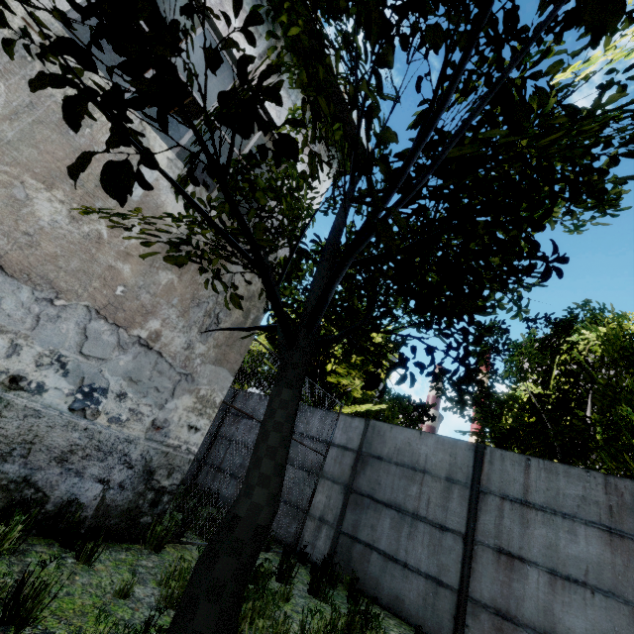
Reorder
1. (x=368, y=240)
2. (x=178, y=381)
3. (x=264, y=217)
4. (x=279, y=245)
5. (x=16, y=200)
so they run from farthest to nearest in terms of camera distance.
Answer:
1. (x=279, y=245)
2. (x=264, y=217)
3. (x=178, y=381)
4. (x=16, y=200)
5. (x=368, y=240)

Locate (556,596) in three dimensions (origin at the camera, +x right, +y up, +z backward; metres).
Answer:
(4.14, -4.84, -5.48)

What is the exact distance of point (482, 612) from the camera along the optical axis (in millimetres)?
5832

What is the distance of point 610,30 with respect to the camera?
1.57 m

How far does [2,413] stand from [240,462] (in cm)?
792

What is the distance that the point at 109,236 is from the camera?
4.44 meters

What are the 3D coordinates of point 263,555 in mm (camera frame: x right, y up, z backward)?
(-1176, -5190, -6906)

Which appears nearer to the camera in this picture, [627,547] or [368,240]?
[368,240]

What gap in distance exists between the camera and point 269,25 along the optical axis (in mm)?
6816

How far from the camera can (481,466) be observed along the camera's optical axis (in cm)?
699

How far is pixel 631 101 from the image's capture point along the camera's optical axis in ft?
4.34

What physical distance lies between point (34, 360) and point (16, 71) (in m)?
3.35

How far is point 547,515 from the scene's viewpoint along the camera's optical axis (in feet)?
19.9

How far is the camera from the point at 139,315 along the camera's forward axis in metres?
4.77

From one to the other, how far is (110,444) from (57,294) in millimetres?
2170

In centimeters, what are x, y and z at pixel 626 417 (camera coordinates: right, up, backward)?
(835, -271, -855)

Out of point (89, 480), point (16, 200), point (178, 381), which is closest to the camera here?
point (16, 200)

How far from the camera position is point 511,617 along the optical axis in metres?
5.62

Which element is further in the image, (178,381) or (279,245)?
(279,245)

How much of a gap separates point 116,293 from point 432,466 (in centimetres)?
743

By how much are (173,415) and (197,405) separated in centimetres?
44

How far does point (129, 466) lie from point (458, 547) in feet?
21.2
